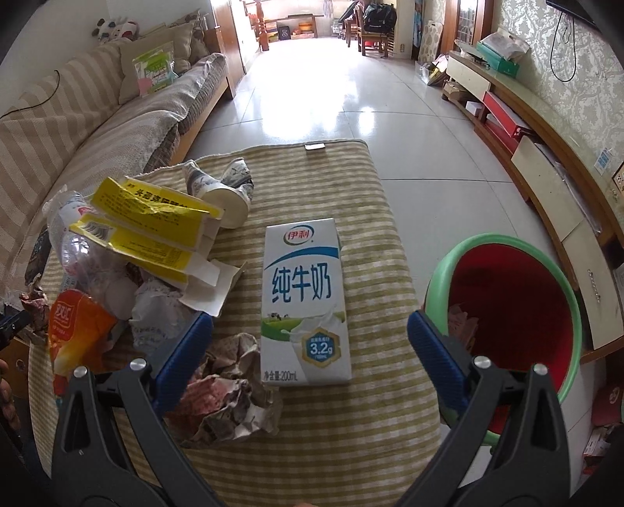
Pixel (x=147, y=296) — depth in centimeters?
12.8
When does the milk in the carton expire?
I can't tell, because no expiry date can be read in the photo.
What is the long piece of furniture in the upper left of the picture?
A striped sofa
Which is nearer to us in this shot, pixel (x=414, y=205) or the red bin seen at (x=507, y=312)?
red bin seen at (x=507, y=312)
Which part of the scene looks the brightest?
The far end of the room
